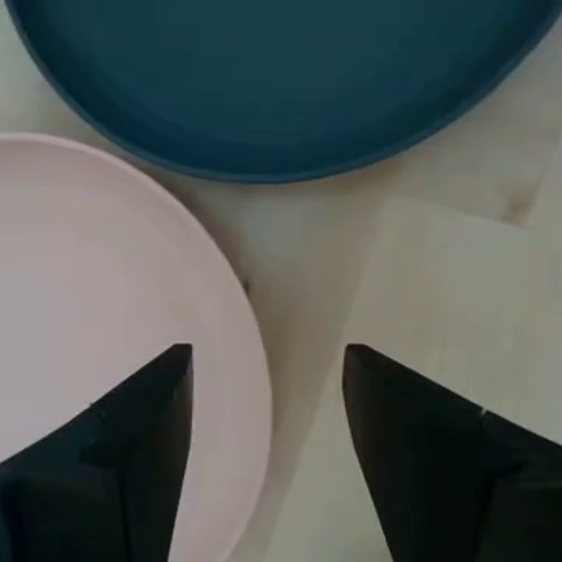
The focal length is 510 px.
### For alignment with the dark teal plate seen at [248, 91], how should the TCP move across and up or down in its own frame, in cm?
0.3 to the left and 5.9 up

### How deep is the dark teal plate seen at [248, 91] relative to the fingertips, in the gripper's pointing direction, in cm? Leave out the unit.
10.0

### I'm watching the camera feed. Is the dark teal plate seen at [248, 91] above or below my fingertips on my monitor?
above

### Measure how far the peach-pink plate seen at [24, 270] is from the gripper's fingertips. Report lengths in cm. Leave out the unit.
14.2

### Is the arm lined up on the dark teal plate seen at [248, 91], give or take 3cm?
no

